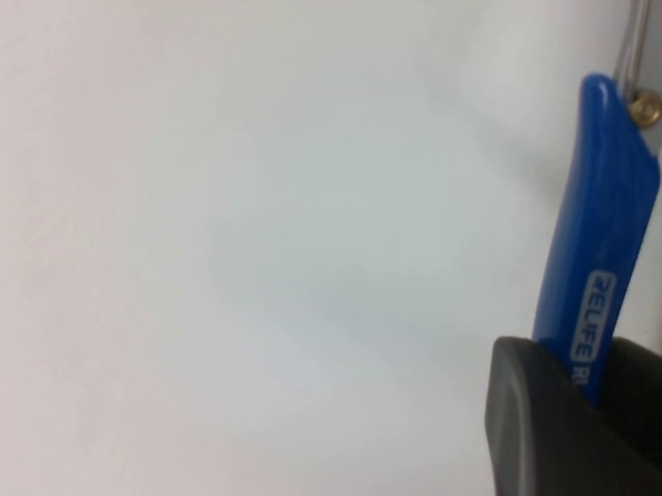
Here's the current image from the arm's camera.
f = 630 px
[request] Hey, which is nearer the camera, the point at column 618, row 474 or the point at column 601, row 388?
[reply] point at column 618, row 474
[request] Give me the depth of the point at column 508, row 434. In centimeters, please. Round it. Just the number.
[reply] 10
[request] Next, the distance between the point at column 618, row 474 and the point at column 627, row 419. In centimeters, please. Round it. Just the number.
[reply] 4
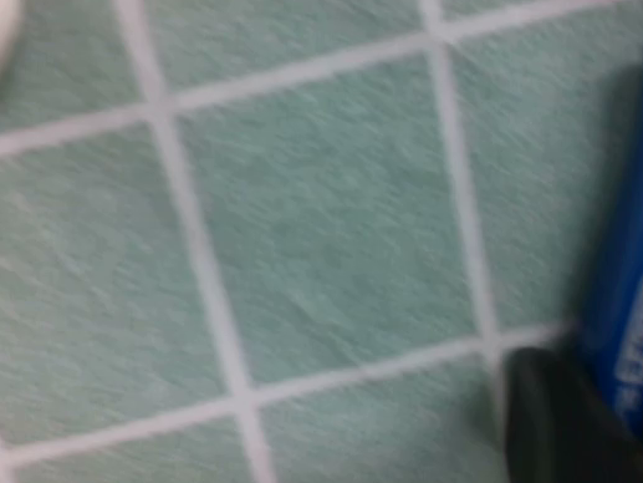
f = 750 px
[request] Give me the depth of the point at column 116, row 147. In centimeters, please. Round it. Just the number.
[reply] 11
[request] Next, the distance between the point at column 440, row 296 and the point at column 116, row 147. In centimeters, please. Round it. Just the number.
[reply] 5
